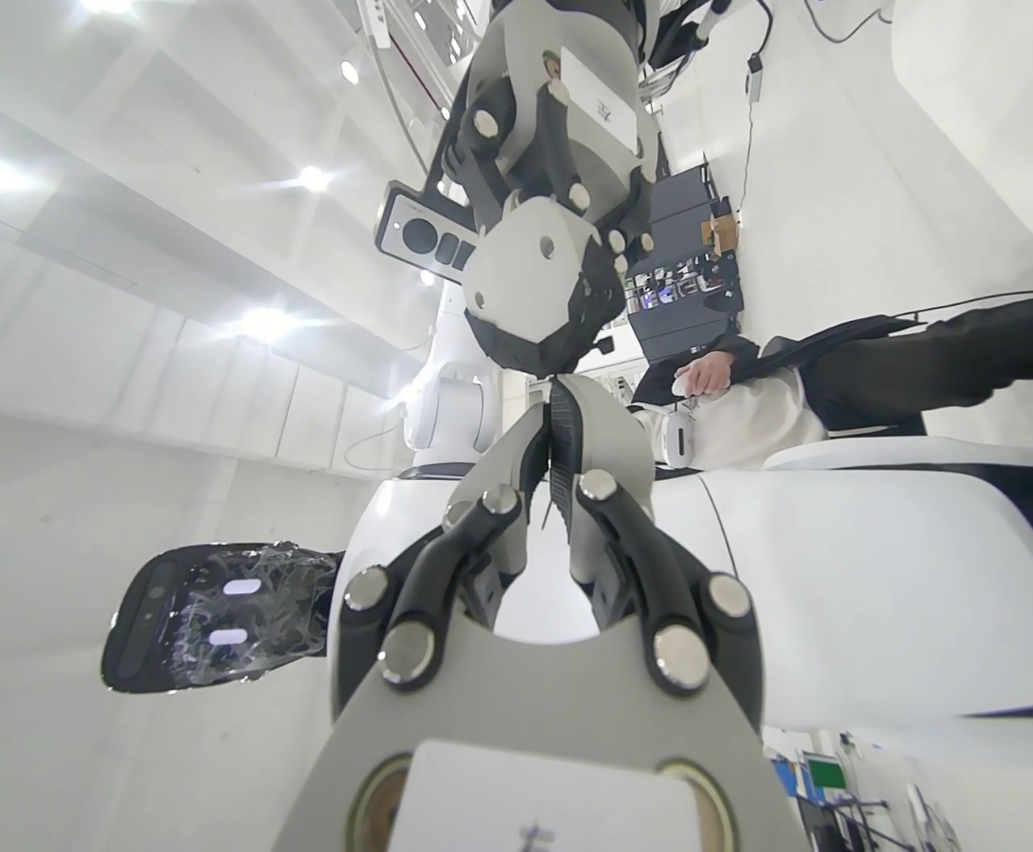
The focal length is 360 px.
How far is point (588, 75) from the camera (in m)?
0.123
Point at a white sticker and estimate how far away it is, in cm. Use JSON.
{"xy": [468, 797], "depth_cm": 4.4}
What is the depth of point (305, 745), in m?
4.053
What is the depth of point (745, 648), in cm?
6.1
